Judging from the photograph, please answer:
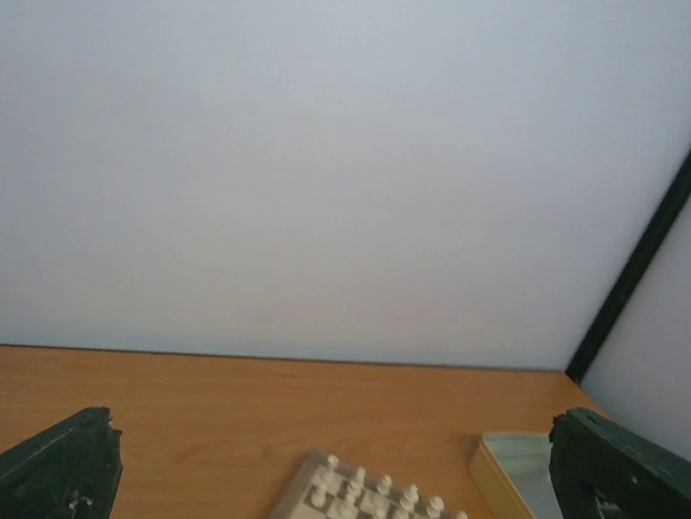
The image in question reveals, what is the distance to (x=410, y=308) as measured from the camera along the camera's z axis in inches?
33.62

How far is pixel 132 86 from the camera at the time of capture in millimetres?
571

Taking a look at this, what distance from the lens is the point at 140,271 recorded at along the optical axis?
680 millimetres

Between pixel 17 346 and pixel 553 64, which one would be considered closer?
pixel 17 346

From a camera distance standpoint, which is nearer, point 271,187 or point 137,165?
point 137,165

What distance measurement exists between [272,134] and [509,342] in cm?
64.8

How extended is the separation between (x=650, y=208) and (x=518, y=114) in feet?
1.249

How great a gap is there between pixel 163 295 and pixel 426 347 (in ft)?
1.635

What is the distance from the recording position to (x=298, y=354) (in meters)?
0.832

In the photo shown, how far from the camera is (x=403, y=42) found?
63.9 cm

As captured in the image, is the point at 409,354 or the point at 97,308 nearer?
the point at 97,308

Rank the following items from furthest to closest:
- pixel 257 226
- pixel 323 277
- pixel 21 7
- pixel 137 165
pixel 323 277, pixel 257 226, pixel 137 165, pixel 21 7

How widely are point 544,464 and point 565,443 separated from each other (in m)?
0.737

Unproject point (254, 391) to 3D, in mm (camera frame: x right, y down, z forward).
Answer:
(-139, 202, 701)

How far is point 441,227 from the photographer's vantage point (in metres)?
0.793

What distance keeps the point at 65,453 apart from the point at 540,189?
0.848 meters

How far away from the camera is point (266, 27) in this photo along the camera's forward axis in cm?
58.4

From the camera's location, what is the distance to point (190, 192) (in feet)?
2.133

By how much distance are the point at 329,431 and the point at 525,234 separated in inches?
19.35

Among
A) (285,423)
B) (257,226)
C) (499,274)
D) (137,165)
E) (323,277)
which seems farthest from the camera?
(499,274)

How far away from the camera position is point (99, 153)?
0.594m

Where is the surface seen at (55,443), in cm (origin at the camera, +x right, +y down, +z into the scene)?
(-4.7, 3.0, 7.2)

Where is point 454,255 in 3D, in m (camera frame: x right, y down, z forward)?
(0.191, -0.006, 0.827)
